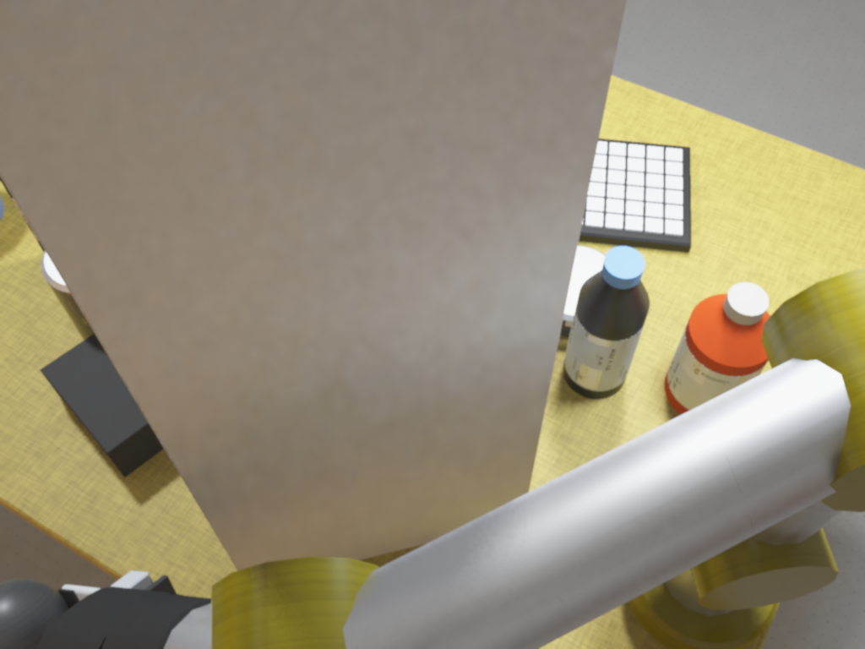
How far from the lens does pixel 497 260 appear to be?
43.3 centimetres

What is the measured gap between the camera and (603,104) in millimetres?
362

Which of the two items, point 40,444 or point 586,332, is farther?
point 40,444

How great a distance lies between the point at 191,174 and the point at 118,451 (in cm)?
45.6

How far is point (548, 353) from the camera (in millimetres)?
521

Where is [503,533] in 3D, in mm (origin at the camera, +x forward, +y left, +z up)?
(411, -32, -94)

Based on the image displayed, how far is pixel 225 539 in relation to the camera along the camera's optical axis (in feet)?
2.051

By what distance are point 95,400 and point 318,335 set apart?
37.9cm

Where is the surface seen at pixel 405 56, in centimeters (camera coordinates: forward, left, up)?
(31.7, 0.9, 9.3)

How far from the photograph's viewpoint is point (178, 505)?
0.752 metres

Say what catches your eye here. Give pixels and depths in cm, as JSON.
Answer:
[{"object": "box", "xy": [103, 404], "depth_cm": 74.9}]

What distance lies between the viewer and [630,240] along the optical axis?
0.880 m

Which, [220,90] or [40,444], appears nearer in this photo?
[220,90]

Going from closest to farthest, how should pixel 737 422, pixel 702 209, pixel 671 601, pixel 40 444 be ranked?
pixel 737 422 → pixel 671 601 → pixel 40 444 → pixel 702 209

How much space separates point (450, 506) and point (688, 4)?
174.8cm

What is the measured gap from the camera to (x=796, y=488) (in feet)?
1.365

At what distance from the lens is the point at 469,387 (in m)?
0.531

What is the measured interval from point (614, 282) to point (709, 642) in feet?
0.875
